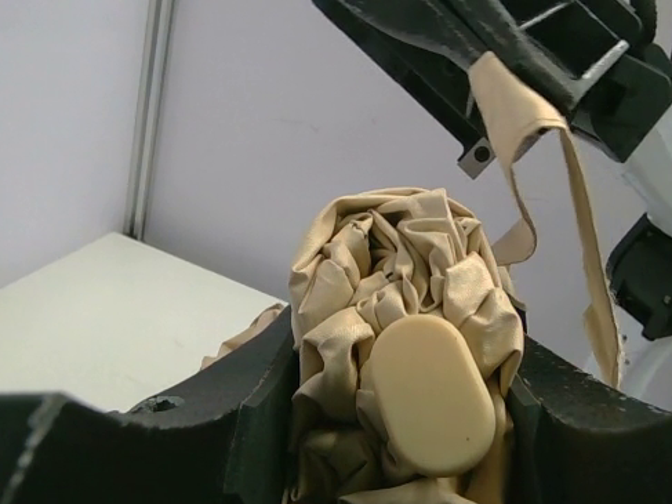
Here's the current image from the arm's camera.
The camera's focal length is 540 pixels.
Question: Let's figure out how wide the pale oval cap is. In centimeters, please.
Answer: 1.7 cm

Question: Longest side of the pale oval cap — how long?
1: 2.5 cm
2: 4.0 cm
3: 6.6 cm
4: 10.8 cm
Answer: 1

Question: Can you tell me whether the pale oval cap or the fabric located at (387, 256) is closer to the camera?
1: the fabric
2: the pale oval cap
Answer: 2

